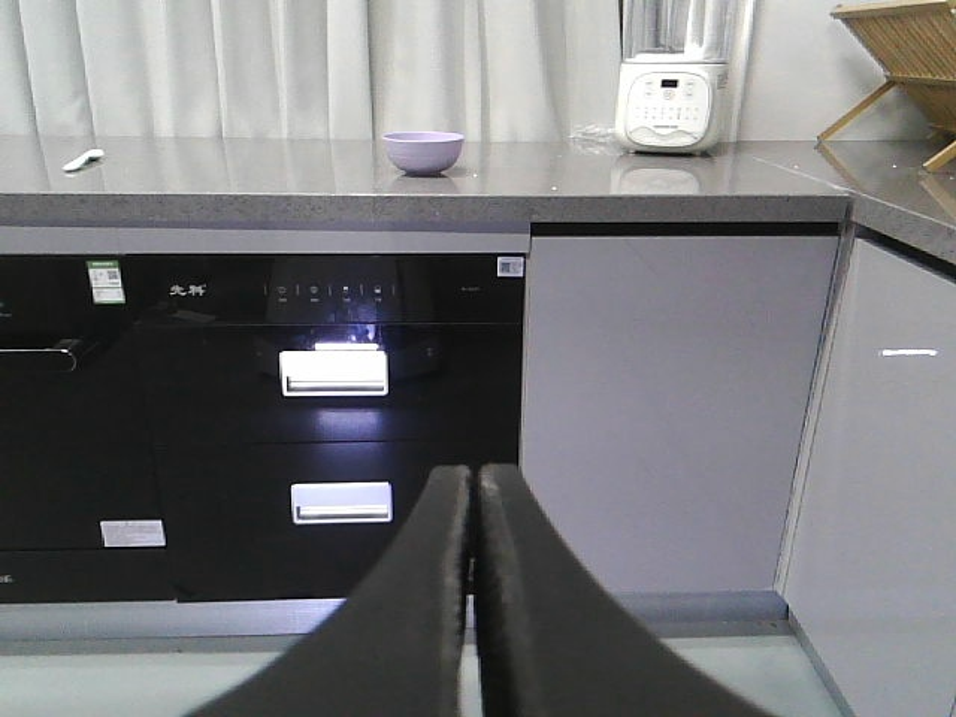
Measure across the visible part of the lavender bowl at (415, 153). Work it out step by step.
Real size ≈ 11.2 cm
Edges: (387, 153), (459, 153)
Size in the image = 459 - 387 = 72 px
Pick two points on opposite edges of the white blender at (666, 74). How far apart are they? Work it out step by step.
Real size ≈ 19.1 cm
Edges: (620, 71), (726, 78)
Size in the image = √((726 - 620)² + (78 - 71)²) = 106 px
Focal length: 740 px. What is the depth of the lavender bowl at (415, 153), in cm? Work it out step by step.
Depth = focal length × real size / size in the image = 740 × 11.2 / 72 = 115.1 cm
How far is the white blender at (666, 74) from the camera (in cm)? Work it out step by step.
Depth = focal length × real size / size in the image = 740 × 19.1 / 106 = 133.3 cm
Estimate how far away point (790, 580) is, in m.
1.288
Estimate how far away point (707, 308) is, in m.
1.136
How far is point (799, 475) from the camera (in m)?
1.238
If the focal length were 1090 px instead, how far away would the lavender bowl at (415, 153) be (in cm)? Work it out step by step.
Depth = focal length × real size / size in the image = 1090 × 11.2 / 72 = 169.6 cm
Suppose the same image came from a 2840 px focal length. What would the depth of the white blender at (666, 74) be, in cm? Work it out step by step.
Depth = focal length × real size / size in the image = 2840 × 19.1 / 106 = 511.7 cm
